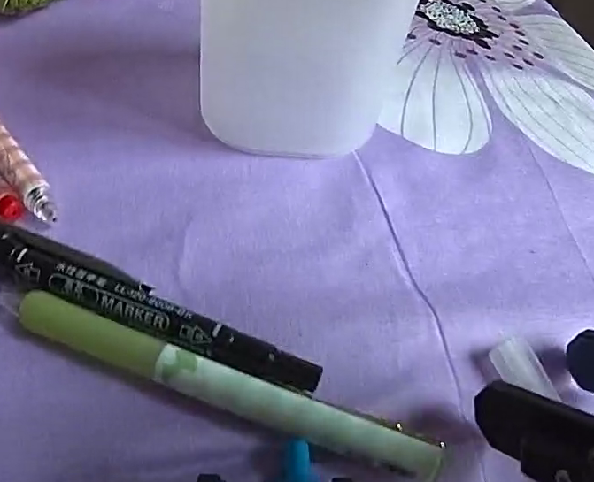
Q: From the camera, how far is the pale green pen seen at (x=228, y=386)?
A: About 5 inches
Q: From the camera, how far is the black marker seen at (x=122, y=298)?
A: About 5 inches
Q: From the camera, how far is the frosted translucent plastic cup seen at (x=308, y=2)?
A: About 6 inches
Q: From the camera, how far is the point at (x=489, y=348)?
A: About 6 inches
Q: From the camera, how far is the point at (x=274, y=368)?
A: About 5 inches
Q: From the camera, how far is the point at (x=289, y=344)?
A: About 6 inches
